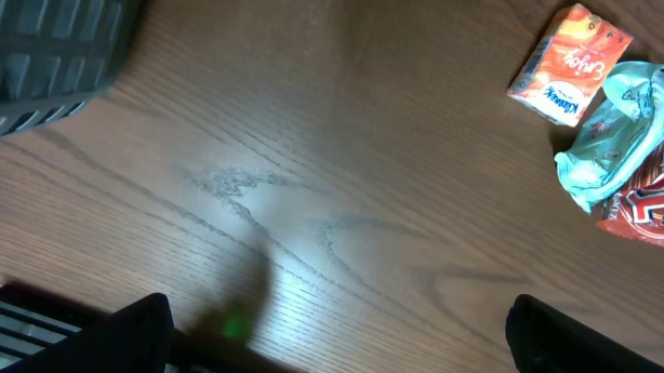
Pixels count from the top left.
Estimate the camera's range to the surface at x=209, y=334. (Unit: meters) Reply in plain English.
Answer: Measured from the camera, the surface at x=209, y=334 is 0.349 m away.
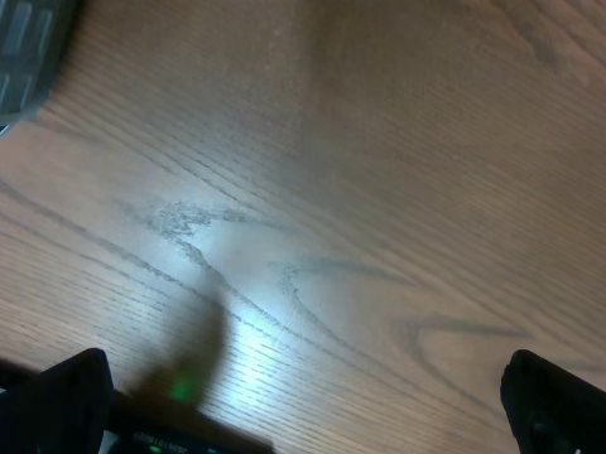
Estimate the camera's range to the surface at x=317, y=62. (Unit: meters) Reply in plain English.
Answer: Measured from the camera, the surface at x=317, y=62 is 0.276 m away.
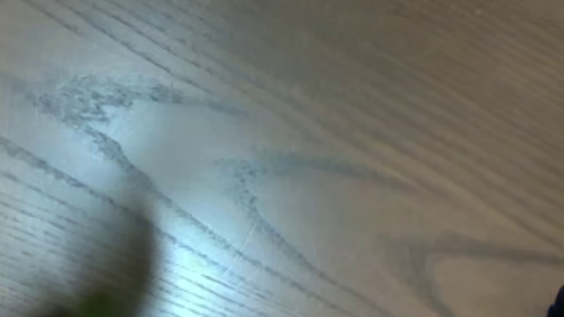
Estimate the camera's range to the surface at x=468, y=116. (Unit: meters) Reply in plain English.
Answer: Measured from the camera, the surface at x=468, y=116 is 0.315 m away.
